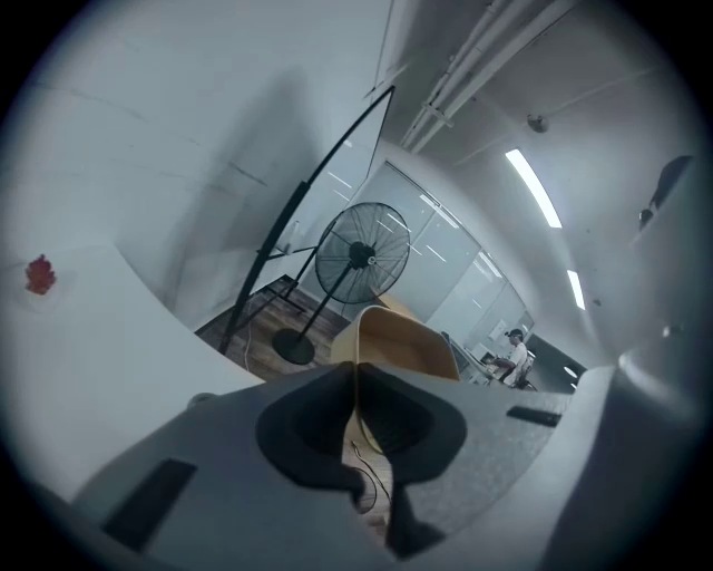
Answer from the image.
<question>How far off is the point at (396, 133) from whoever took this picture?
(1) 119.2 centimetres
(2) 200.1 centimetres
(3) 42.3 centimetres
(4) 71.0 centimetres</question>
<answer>2</answer>
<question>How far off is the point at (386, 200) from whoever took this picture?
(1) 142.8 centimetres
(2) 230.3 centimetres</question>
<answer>2</answer>
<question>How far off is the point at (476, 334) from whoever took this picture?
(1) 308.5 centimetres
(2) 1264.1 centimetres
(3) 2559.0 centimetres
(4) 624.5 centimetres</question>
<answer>1</answer>
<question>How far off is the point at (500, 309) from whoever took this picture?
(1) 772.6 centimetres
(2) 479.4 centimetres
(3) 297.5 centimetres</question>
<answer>3</answer>
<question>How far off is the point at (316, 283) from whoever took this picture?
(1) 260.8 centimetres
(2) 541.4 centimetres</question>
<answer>1</answer>
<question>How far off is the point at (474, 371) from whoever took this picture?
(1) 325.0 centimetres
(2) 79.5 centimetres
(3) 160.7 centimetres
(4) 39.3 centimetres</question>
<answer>1</answer>
